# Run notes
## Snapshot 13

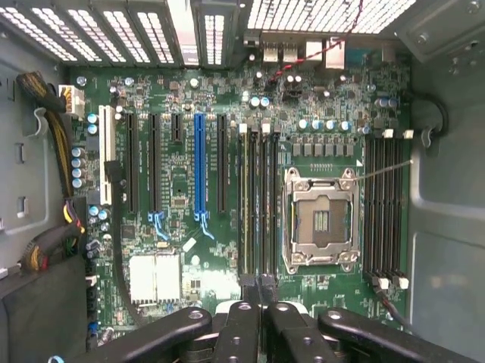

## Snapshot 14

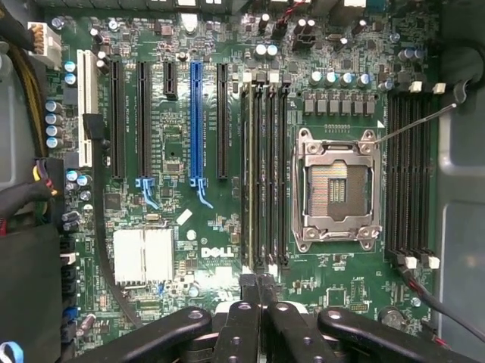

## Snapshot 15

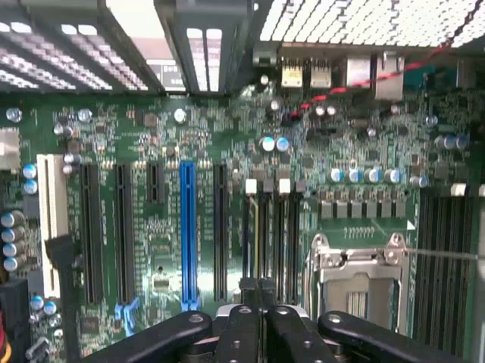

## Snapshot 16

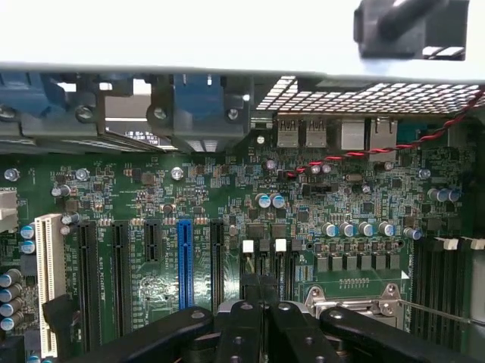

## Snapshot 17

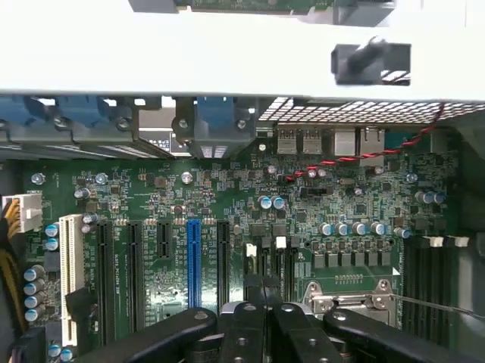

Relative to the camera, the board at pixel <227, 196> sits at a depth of 22 centimetres.
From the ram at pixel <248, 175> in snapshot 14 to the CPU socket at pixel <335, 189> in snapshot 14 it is 7 centimetres.
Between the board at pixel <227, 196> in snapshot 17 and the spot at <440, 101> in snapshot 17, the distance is 16 centimetres.
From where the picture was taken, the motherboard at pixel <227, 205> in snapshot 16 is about 20 centimetres away.
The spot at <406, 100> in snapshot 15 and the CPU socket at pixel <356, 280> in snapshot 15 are 13 centimetres apart.
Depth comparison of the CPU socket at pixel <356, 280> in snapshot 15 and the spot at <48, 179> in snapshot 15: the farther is the CPU socket at pixel <356, 280> in snapshot 15.
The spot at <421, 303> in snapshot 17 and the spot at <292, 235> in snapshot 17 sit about 12 centimetres from each other.
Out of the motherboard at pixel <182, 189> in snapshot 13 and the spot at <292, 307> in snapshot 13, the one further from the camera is the motherboard at pixel <182, 189> in snapshot 13.
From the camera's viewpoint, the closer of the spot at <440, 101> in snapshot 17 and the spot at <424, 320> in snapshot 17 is the spot at <440, 101> in snapshot 17.
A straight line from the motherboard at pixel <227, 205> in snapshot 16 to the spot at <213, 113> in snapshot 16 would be 12 centimetres long.
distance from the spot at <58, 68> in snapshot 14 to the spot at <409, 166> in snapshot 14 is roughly 29 centimetres
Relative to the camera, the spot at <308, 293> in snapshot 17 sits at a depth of 22 centimetres.
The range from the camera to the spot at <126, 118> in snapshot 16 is 19 centimetres.
